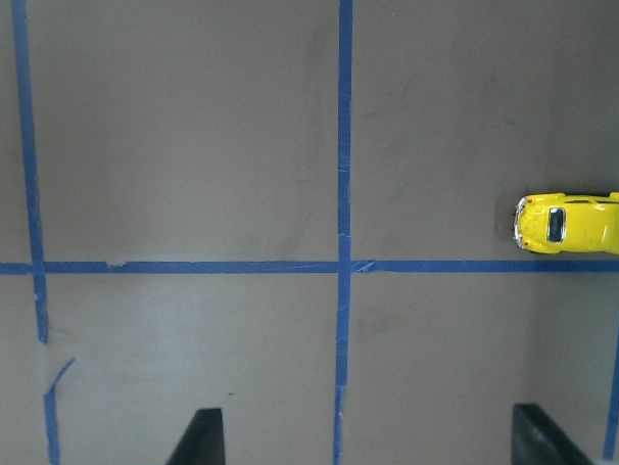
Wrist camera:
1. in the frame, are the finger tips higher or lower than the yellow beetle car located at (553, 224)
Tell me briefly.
In the frame, the finger tips appear lower than the yellow beetle car located at (553, 224).
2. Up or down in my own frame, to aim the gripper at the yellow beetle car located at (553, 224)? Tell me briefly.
The gripper should go up.
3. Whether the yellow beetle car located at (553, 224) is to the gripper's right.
yes
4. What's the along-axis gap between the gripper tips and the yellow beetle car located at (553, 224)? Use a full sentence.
To be level with the yellow beetle car located at (553, 224), the gripper must still advance 20 centimeters.
